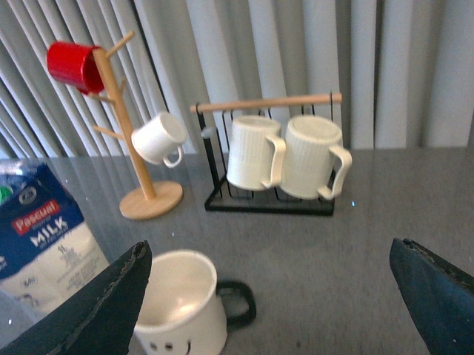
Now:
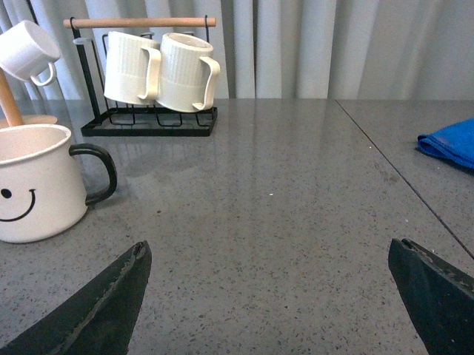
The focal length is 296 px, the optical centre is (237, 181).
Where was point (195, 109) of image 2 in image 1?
[320, 196]
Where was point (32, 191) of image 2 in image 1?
[188, 342]
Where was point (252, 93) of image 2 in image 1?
[370, 142]
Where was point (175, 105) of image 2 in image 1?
[300, 191]
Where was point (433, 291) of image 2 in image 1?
on the gripper
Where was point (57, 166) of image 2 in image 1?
[208, 315]
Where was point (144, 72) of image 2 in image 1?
[268, 160]
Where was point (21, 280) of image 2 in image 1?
out of view
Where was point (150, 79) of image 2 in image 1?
[275, 169]
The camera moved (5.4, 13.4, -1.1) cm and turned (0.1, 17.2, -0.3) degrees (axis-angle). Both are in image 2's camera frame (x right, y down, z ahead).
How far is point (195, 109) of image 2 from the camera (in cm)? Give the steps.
In image 1: (320, 196)
Lens distortion: small
Without the rotation = (320, 196) rotated by (-0.1, -17.2, 0.3) degrees = (229, 196)
Disparity in y = 196 - 109 = 87 px
Pixels from centre = 196 - 181 = 15 px
Depth = (focal length * move down - pixels from centre * move ahead) / disparity = (296 * 13.4 - 15 * (-1.1)) / 87 = (3966.4 - (-16.5)) / 87 = 3982.9 / 87 = 45.8 cm
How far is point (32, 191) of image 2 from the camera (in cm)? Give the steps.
In image 1: (188, 342)
Lens distortion: small
Without the rotation = (188, 342) rotated by (-0.1, -17.2, 0.3) degrees = (88, 359)
Disparity in y = 359 - 191 = 168 px
Pixels from centre = 359 - 181 = 178 px
Depth = (focal length * move down - pixels from centre * move ahead) / disparity = (296 * 13.4 - 178 * (-1.1)) / 168 = (3966.4 - (-195.8)) / 168 = 4162.2 / 168 = 24.8 cm
